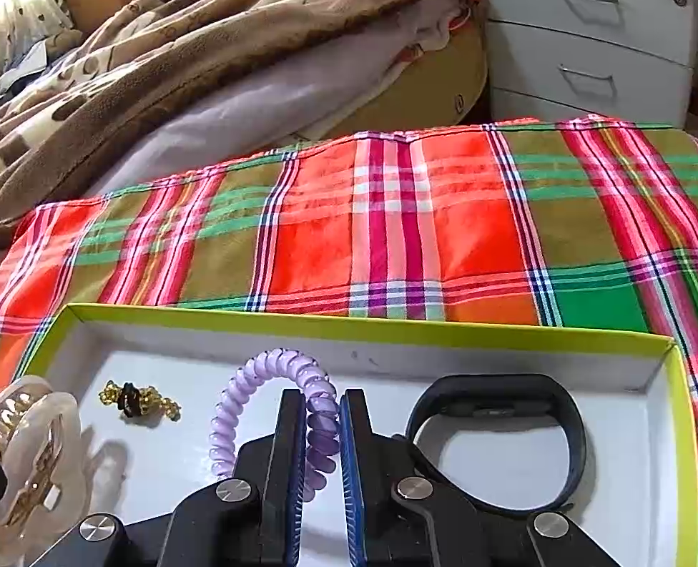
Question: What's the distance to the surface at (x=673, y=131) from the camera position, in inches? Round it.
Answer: 9

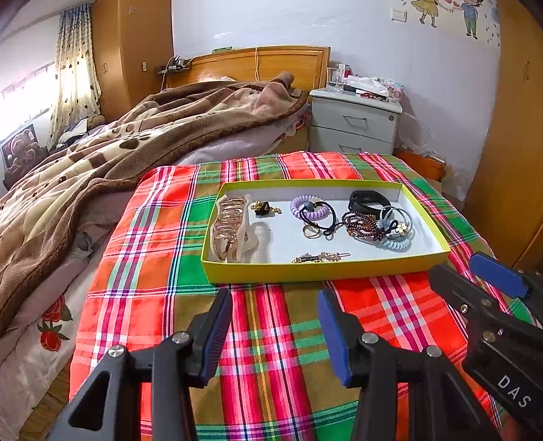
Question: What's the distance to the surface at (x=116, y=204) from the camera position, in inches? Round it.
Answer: 17

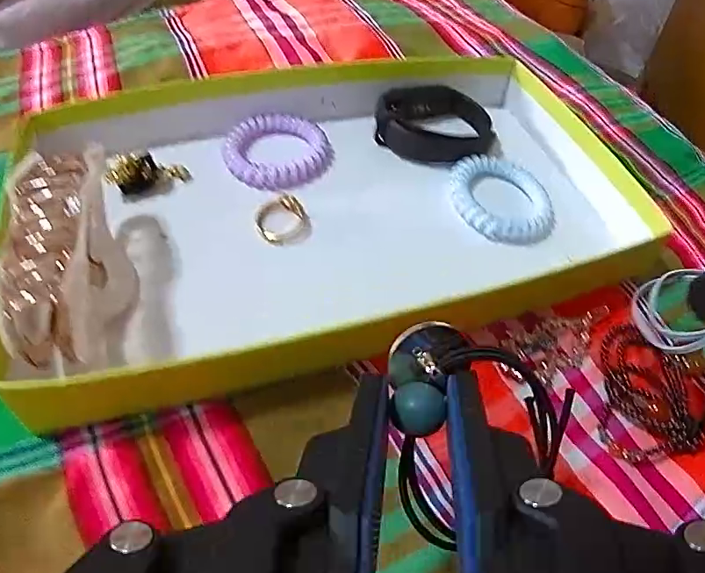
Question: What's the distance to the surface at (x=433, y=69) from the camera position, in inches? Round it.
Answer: 11

